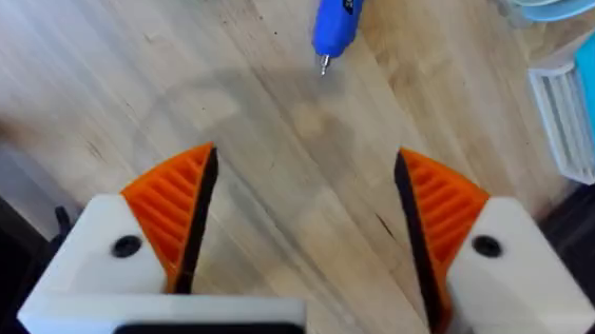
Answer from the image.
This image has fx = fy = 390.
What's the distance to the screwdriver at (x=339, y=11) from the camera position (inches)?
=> about 16.2 in
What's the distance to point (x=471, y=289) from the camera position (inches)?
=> about 5.1 in
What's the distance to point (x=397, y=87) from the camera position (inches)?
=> about 19.5 in
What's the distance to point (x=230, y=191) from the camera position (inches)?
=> about 19.2 in
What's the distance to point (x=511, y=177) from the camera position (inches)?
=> about 22.5 in
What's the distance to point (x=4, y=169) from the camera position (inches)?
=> about 16.8 in
